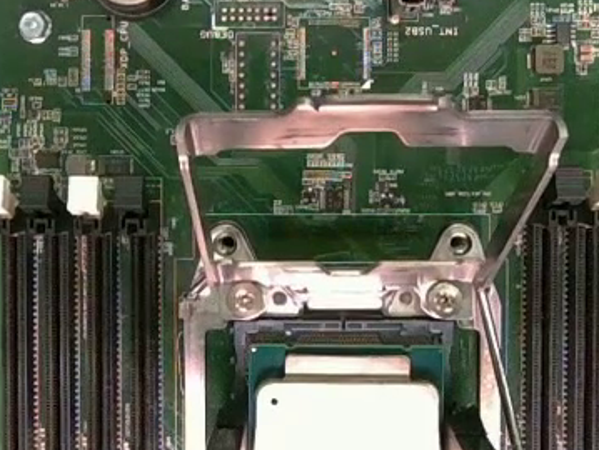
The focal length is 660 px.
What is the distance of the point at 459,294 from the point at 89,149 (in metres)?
0.094

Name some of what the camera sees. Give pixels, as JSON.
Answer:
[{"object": "cpu cover", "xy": [369, 129]}]

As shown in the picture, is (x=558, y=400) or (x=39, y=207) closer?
(x=39, y=207)

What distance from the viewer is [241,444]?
0.481ft

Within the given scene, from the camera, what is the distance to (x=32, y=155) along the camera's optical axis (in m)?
0.157

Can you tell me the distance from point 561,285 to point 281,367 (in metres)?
0.069

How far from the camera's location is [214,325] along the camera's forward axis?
0.159 meters

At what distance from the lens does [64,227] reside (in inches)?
5.84

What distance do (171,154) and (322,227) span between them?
40mm

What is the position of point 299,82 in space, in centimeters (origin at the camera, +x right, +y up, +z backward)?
(0.0, 3.4, -15.6)

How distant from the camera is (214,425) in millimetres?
164

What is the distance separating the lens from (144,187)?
14.4 cm

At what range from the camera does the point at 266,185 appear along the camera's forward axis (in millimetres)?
158

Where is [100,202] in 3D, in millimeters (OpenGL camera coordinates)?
(-43, 5, -143)

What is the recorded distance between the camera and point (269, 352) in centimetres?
15.5

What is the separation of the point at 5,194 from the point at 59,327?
3.6cm
